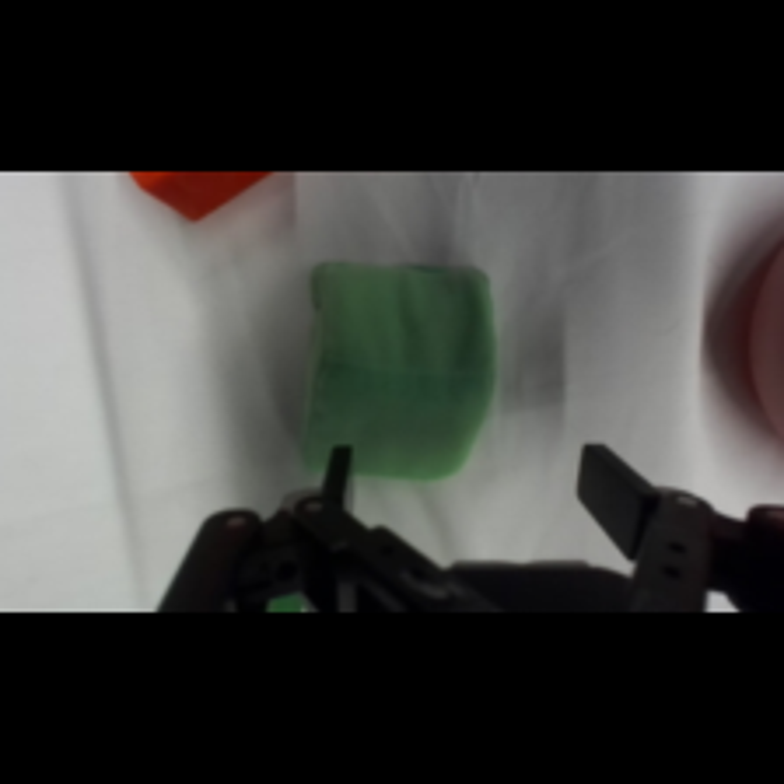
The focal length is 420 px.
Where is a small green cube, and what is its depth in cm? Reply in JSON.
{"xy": [404, 358], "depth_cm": 16.5}
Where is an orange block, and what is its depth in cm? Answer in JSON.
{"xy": [194, 194], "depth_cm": 16.4}
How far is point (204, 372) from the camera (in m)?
0.194
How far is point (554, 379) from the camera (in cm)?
21.1
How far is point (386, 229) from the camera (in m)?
0.192
